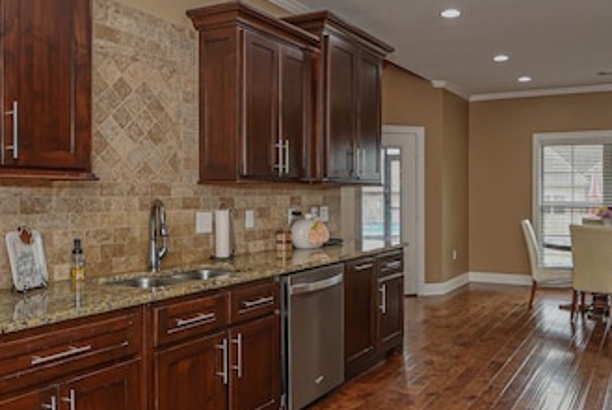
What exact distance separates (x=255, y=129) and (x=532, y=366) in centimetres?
270

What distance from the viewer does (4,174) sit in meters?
2.36

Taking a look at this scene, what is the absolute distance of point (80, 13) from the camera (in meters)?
2.61

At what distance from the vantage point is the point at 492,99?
26.6 feet

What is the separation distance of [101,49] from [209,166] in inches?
35.0

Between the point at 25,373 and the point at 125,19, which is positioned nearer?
the point at 25,373

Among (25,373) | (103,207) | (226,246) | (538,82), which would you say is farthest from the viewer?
(538,82)

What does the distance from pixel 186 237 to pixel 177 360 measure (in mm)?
1088

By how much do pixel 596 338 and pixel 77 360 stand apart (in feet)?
14.5

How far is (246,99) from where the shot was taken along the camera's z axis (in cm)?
360

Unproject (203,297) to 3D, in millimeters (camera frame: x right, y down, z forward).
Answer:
(-458, 426, 2805)

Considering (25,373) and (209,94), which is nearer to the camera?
(25,373)

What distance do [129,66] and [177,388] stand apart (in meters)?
1.69

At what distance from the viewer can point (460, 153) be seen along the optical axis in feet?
26.2

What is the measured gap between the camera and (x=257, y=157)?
369 cm

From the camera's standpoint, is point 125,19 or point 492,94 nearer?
point 125,19

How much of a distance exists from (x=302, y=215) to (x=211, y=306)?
1870 mm

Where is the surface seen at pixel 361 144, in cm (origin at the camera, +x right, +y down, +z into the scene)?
(46, -48, 471)

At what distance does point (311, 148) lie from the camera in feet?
13.9

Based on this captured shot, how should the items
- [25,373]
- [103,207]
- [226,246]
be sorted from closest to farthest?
[25,373] < [103,207] < [226,246]

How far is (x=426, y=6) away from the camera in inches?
177

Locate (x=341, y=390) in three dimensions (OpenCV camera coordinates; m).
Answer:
(0.25, 1.25, 3.95)

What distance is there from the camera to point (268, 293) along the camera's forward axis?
3.23m
